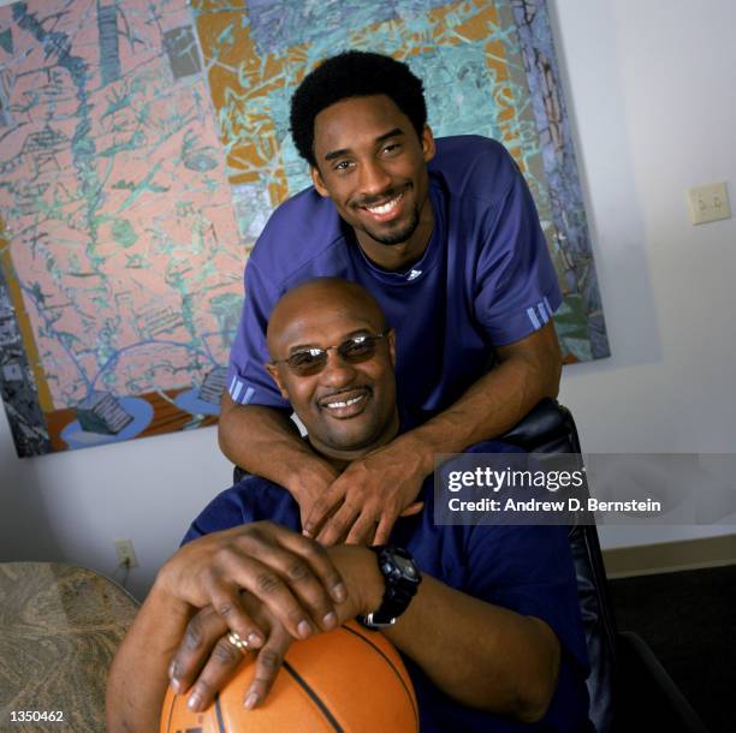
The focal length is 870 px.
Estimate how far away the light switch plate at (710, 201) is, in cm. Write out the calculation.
Endpoints: (689, 207), (729, 200)
Actual size ≈ 12.9 cm
Size in the image = sqrt((729 - 689)^2 + (207 - 200)^2) = 41 px
Depth = focal length * actual size / size in the image = 870 * 12.9 / 41 = 273.7 cm
